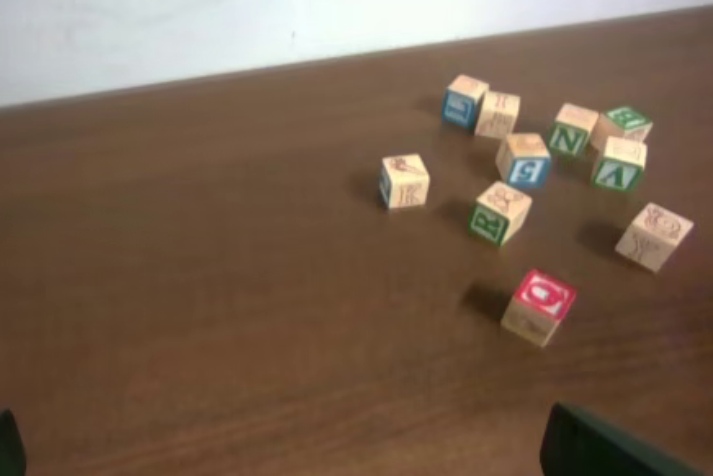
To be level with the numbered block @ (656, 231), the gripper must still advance 26.0 centimeters.
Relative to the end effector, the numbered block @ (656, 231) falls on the right.
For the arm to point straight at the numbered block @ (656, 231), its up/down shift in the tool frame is 7.6 centimeters down.
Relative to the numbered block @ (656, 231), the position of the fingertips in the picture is lower.
